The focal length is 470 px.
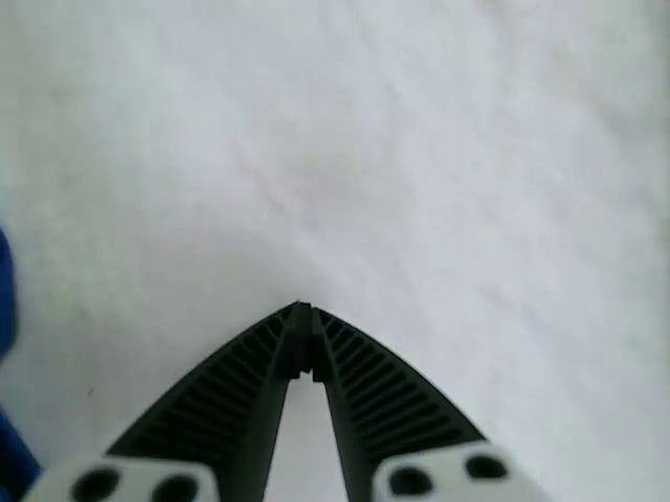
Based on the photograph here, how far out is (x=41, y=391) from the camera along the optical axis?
135 mm

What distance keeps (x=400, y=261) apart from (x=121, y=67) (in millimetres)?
82

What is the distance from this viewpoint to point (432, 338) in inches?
4.78

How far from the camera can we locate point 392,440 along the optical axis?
84 millimetres

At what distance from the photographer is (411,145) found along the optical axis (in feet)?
0.36

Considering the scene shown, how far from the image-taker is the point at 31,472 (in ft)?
0.46

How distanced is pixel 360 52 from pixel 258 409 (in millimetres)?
80

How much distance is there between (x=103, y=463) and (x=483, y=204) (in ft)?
0.30

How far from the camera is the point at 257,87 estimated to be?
0.365 feet

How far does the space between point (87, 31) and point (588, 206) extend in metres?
0.12

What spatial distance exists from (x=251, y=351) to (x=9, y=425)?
89mm

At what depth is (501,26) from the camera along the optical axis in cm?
10.4

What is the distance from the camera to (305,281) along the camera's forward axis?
0.12m

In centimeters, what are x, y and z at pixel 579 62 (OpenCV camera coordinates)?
(5.4, -4.1, 10.4)

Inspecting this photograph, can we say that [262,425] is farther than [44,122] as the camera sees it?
No

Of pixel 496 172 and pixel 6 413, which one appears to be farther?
pixel 6 413

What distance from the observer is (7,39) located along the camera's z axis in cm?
11.5

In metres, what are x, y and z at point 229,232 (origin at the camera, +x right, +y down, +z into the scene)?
(-0.027, -0.005, 0.120)

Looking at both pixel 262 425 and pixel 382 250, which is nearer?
pixel 262 425

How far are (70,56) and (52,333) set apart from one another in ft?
0.24

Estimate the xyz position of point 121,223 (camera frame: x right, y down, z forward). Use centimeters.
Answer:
(-5.5, -0.7, 12.2)
